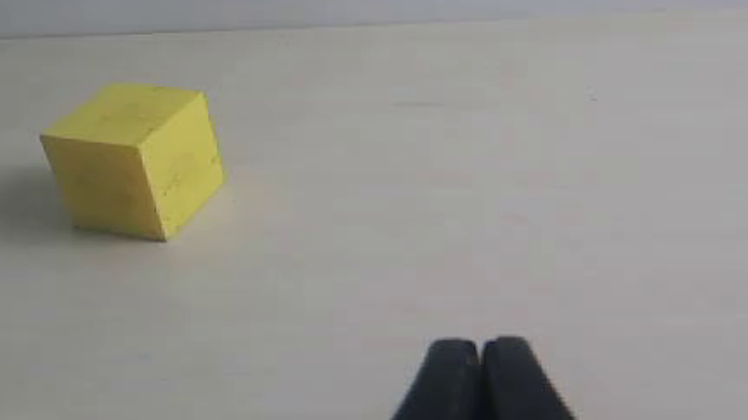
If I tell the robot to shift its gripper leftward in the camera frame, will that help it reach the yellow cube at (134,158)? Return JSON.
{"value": "yes"}
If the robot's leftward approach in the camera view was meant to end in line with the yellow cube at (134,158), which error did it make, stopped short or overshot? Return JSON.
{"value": "stopped short"}
